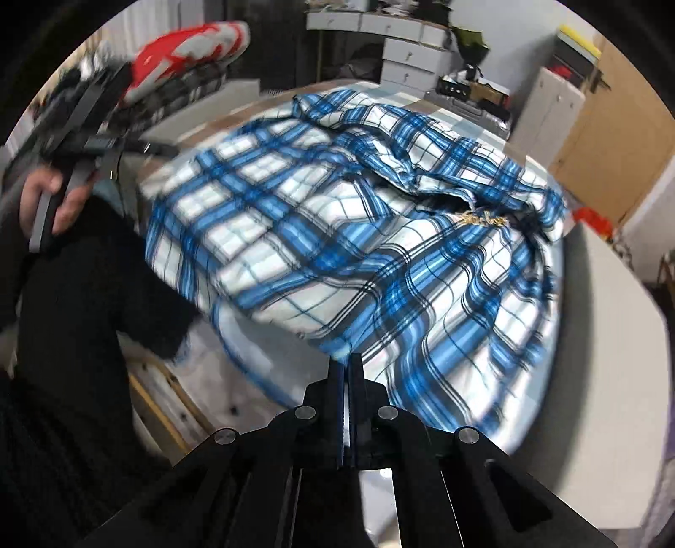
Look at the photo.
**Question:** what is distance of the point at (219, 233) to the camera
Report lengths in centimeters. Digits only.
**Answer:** 25.1

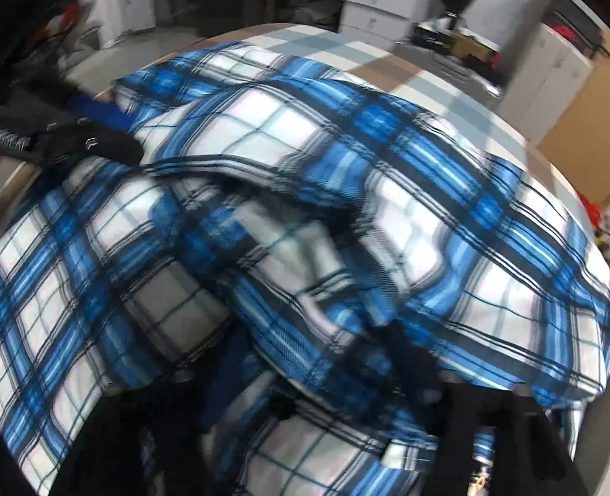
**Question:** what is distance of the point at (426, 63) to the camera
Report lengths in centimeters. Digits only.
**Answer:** 73.2

